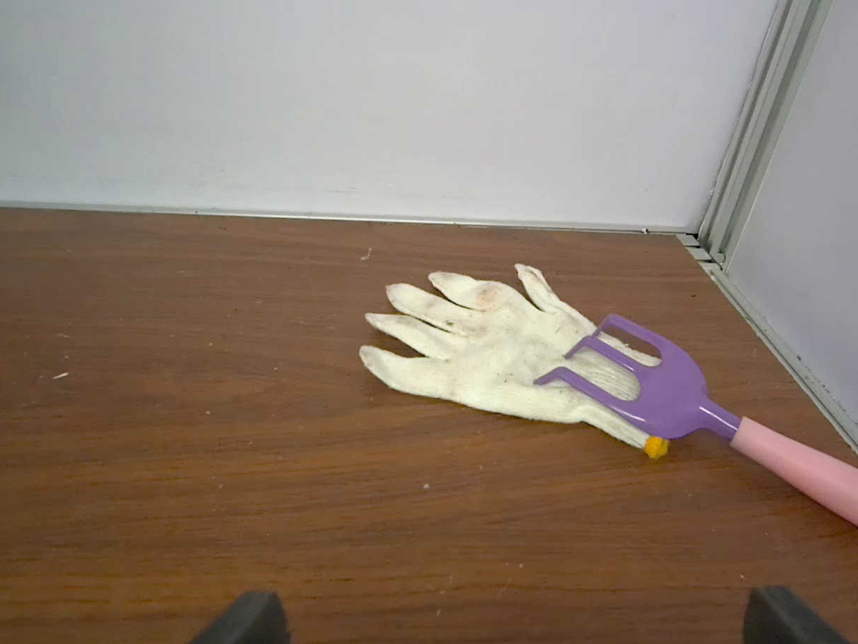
<question>Align with the purple-and-pink toy rake seen at [682, 404]: left or right?</question>
<answer>It's right for the purple-and-pink toy rake seen at [682, 404].</answer>
<question>How far are the tips of the gripper jaws from the white glove seen at [485, 344]?</question>
<answer>It measures 224 mm.</answer>
